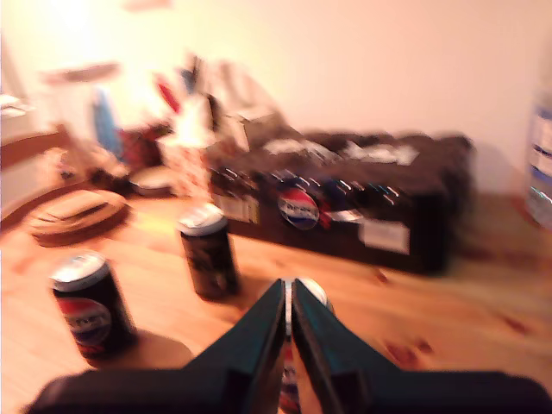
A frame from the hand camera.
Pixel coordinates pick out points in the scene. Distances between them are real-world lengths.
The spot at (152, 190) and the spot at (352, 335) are 84.4 centimeters apart.
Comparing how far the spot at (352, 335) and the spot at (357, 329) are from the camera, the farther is the spot at (357, 329).
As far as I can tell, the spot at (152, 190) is 87.6 centimeters from the camera.
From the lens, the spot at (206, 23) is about 82.5 centimeters away.
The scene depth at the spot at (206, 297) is 52.6 centimeters.
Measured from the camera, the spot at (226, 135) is 84.0 centimeters away.
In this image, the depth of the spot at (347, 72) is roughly 72.7 centimeters.
